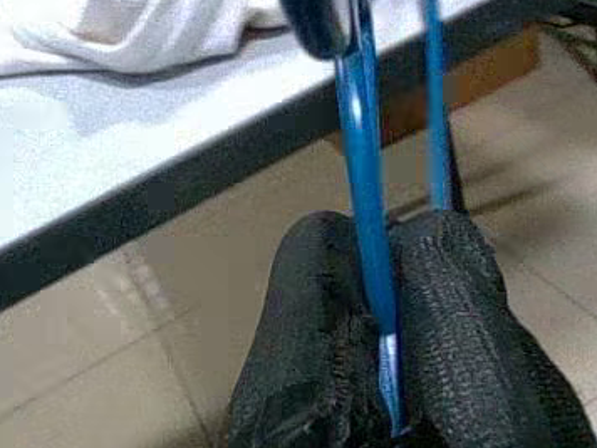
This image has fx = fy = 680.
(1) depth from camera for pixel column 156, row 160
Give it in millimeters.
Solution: The depth is 178 millimeters.
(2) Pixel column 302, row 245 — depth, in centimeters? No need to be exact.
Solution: About 8 centimeters from the camera.
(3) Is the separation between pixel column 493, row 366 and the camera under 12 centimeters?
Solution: Yes.
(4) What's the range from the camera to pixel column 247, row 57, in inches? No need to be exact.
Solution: It's 8 inches away.
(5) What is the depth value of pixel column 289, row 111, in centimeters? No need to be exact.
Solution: 18 centimeters.
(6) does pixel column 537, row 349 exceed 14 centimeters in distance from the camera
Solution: No.
